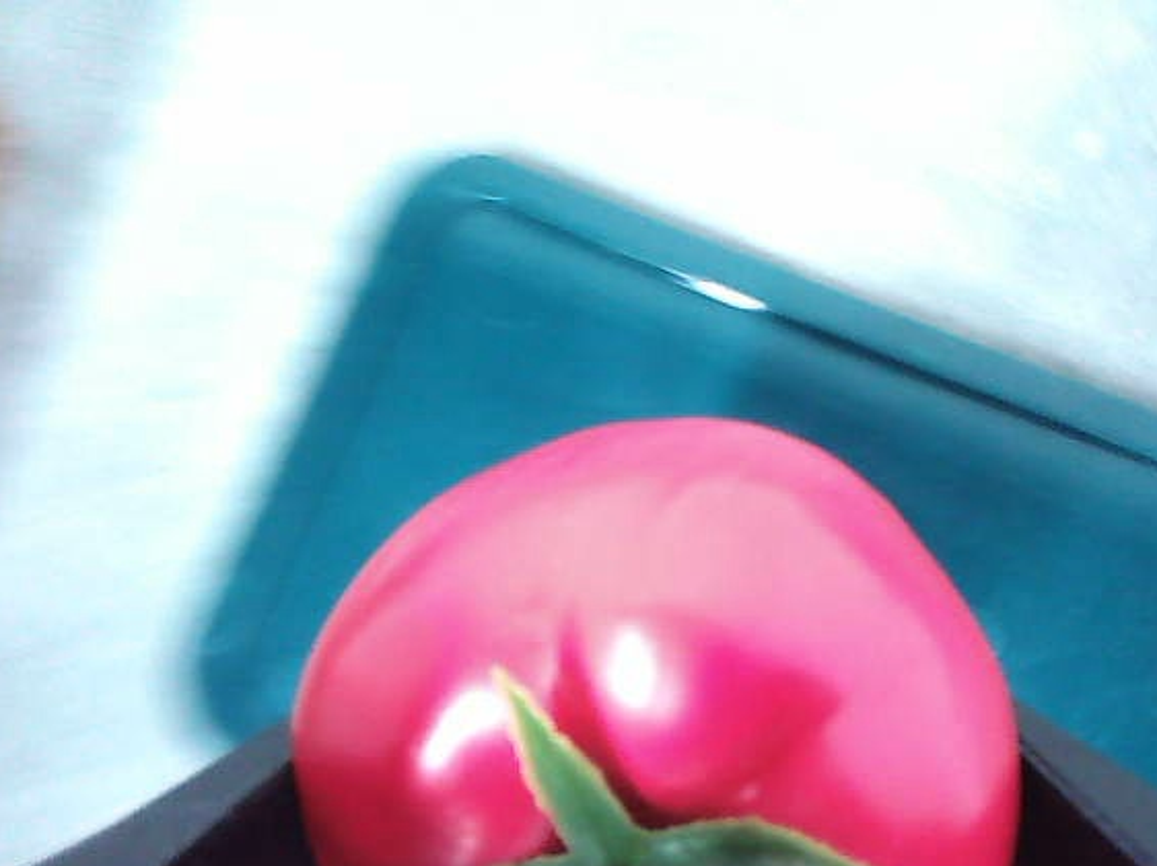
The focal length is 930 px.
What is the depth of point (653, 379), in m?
0.22
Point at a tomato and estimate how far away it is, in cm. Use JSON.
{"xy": [719, 611], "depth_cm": 7.9}
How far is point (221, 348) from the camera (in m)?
0.24
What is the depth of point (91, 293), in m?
0.25
